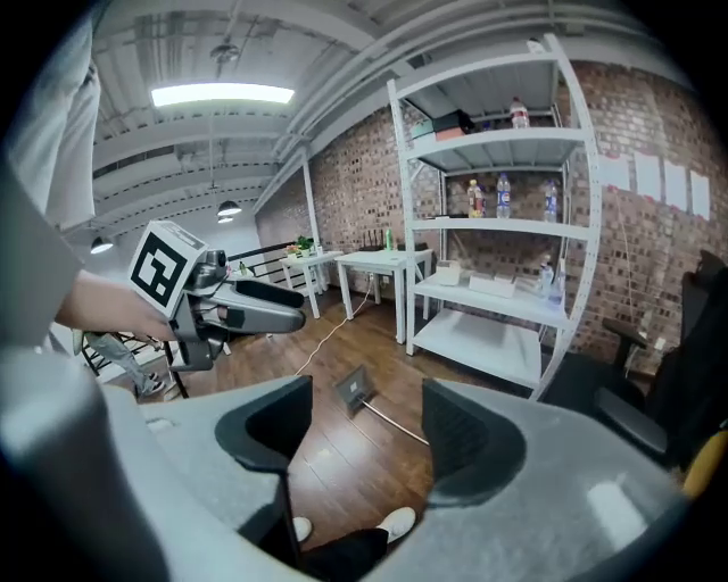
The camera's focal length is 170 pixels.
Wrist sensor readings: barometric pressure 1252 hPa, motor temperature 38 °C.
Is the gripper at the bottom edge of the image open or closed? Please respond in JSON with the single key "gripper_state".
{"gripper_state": "open"}

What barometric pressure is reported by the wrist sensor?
1252 hPa

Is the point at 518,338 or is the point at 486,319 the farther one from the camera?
The point at 486,319.

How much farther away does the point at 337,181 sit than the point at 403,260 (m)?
0.88 m.

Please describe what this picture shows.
The picture shows a wide-angle view of a room with brick walls and a wooden floor, containing a white metal shelving unit with bottles, white tables, a black chair, and a second gripper device bearing a black-and-white square marker.

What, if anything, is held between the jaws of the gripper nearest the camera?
Nothing

